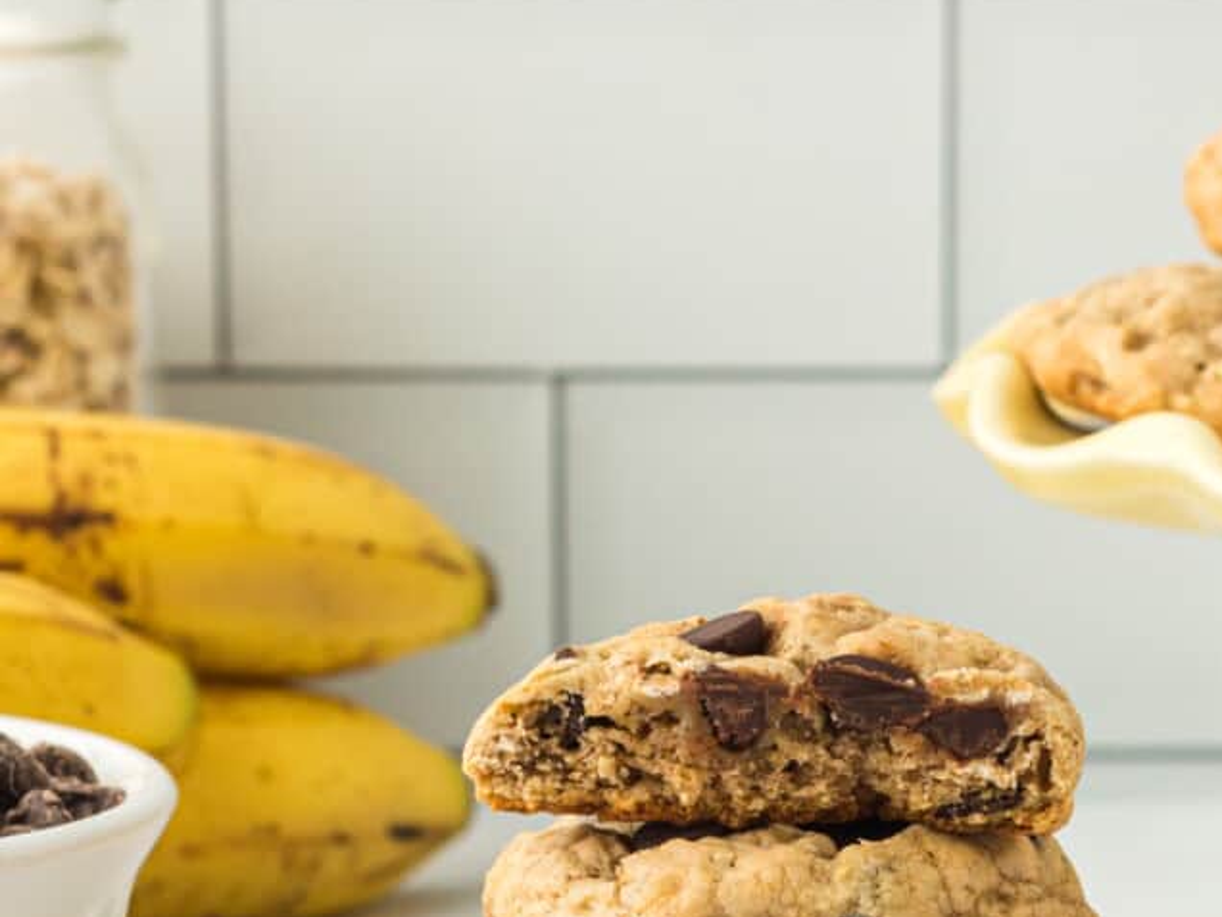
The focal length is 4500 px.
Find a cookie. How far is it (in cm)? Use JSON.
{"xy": [784, 725], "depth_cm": 53.3}
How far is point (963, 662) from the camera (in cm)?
53.7
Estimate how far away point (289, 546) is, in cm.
74.9
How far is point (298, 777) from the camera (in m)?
0.745
